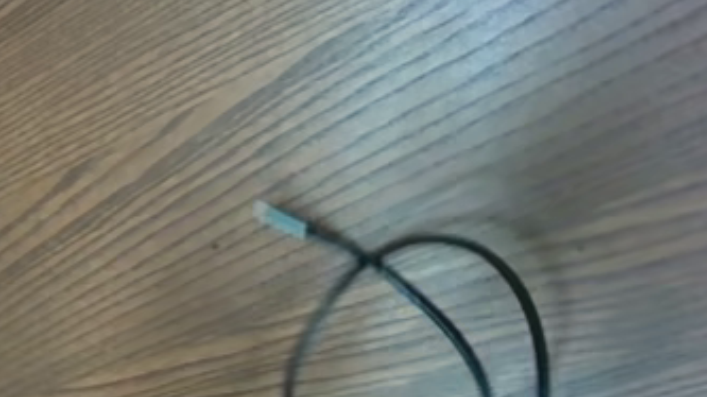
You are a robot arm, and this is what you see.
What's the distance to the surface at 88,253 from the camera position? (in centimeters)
38.6 cm
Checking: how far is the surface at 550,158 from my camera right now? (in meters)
0.328 m
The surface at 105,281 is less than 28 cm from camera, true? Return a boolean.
false
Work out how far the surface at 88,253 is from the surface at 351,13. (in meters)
0.200 m
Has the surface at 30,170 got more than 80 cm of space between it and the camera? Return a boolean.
false
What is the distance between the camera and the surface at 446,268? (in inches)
13.6 in
